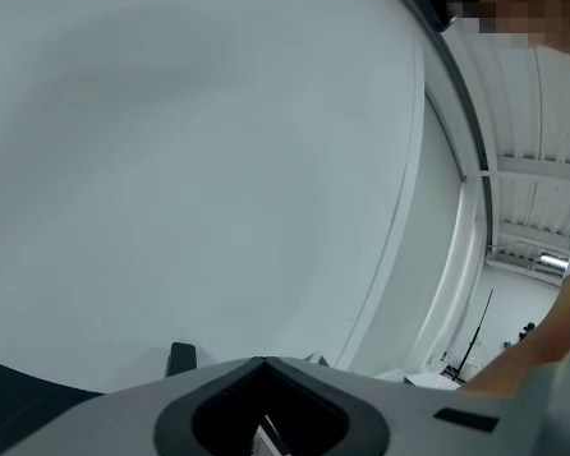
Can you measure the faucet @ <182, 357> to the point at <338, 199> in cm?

45.9 cm

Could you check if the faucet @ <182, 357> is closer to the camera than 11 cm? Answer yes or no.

no

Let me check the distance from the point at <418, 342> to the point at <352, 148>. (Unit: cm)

221.6 cm

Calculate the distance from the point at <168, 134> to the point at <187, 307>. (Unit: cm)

29.5 cm

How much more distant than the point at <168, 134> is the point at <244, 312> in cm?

8.8 cm

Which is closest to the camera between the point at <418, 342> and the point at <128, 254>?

the point at <128, 254>

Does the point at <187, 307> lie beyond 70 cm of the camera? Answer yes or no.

no

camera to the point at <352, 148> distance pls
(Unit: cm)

48.5 cm

